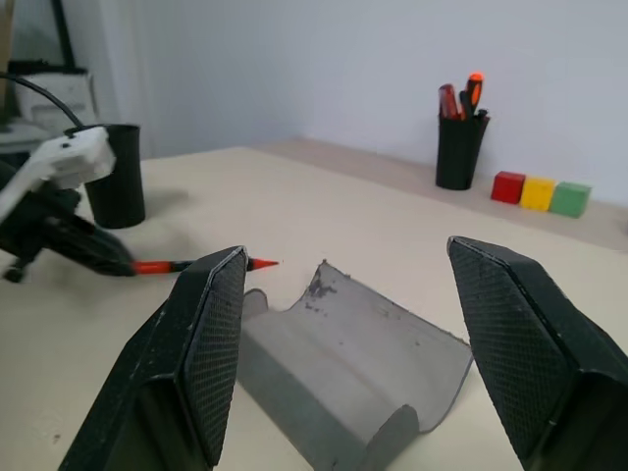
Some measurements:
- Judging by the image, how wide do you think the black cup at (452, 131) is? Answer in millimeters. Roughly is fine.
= 60
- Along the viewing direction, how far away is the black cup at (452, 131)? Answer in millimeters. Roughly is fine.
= 596
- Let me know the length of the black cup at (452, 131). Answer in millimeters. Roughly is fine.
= 113
